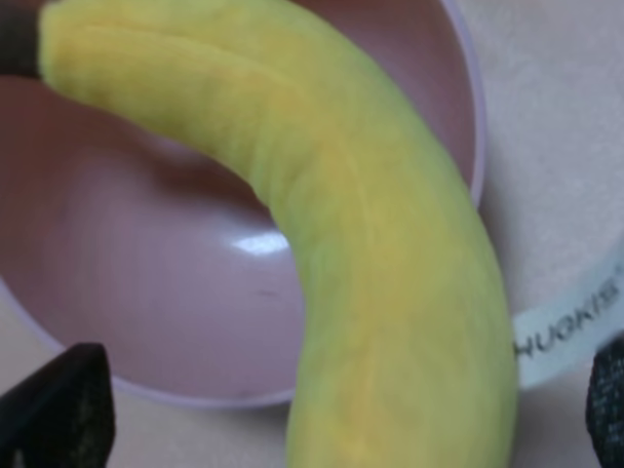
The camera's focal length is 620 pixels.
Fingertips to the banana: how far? The banana is 8.4 centimeters away.
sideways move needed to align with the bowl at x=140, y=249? I'd say 6.8 centimeters to the left.
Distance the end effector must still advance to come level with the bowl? Roughly 11.0 centimeters ahead of the tips.
